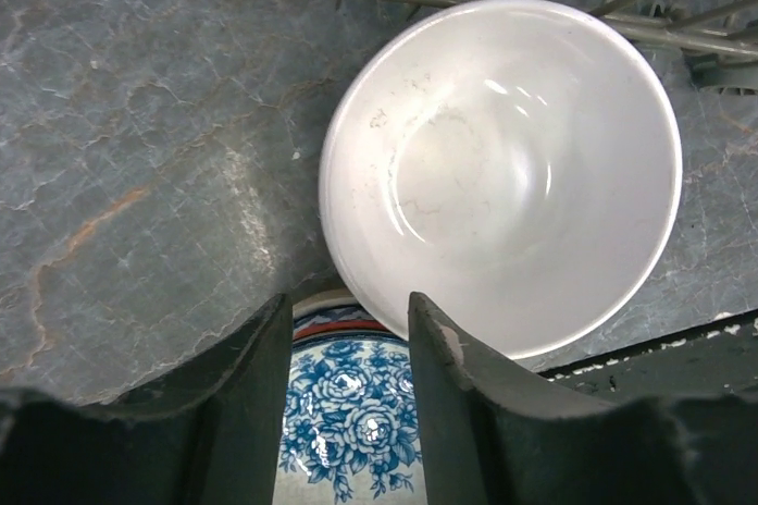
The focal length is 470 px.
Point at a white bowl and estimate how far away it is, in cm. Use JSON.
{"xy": [500, 168], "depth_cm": 18.3}
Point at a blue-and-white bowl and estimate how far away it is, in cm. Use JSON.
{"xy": [353, 417], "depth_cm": 22.2}
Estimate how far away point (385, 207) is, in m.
0.18
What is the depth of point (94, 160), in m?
0.24
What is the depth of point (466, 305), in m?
0.17
